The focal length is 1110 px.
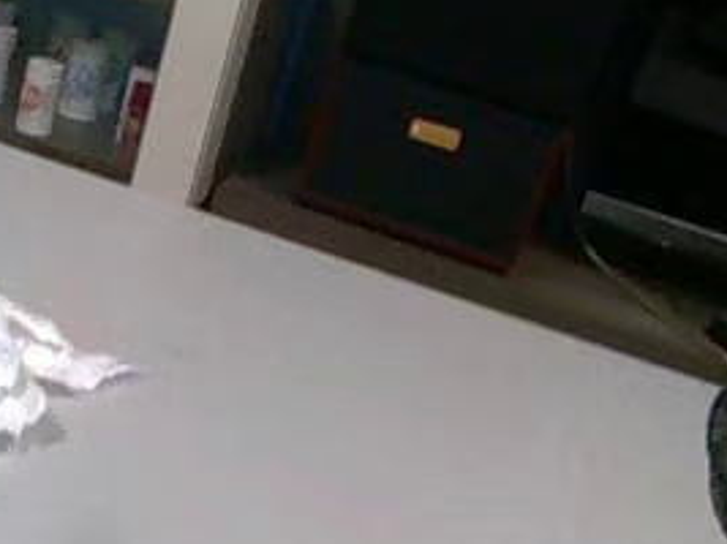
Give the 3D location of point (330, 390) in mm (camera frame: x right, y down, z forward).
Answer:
(-14, 52, 477)

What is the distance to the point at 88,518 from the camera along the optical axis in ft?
1.108

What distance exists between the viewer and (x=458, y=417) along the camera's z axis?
496 mm

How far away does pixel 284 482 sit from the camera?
15.51 inches

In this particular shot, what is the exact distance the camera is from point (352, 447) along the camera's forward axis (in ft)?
1.432

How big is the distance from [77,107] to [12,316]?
70.8 cm

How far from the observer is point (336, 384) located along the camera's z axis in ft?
1.588

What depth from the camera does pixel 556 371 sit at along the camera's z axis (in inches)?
23.16

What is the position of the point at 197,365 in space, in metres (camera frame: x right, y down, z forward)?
(-0.070, 0.040, 0.457)

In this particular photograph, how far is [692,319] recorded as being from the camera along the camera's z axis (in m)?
1.118

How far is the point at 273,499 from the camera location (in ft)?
1.253

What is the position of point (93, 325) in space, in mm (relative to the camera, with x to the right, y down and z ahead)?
(-115, 23, 460)

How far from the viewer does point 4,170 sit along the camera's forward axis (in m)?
0.609
